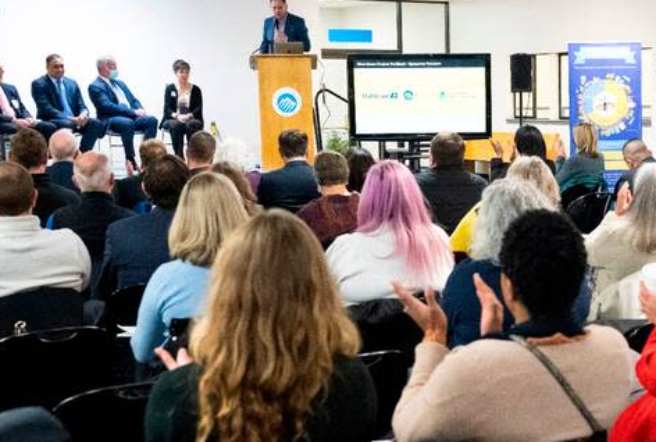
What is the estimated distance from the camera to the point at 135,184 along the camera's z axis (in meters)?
8.08

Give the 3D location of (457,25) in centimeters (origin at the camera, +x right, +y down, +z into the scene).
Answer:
(240, -356, 2166)

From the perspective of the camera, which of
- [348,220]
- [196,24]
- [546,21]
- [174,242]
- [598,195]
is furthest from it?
[546,21]

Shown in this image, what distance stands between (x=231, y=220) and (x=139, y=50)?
1228 cm

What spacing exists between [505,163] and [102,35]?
682cm

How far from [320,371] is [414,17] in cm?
1958

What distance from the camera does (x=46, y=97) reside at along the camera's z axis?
43.2ft

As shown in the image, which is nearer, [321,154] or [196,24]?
[321,154]

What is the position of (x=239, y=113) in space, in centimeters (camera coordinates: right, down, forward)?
(-122, -150, 1694)

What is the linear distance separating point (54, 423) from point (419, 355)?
1114 millimetres

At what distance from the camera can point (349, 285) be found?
4650 mm

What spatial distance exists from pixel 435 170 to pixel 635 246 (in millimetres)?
2352

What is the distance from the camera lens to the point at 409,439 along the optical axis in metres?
2.75

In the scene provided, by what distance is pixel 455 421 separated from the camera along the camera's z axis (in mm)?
2700

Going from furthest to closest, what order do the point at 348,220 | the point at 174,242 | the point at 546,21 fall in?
the point at 546,21
the point at 348,220
the point at 174,242

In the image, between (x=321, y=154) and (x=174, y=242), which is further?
(x=321, y=154)

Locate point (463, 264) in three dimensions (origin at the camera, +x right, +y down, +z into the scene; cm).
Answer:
(49, 16, 421)

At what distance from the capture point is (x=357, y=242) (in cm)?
475

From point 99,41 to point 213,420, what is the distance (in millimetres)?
13873

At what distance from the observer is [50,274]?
184 inches

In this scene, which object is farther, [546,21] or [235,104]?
[546,21]

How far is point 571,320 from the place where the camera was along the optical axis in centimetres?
290

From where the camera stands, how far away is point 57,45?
1557 centimetres
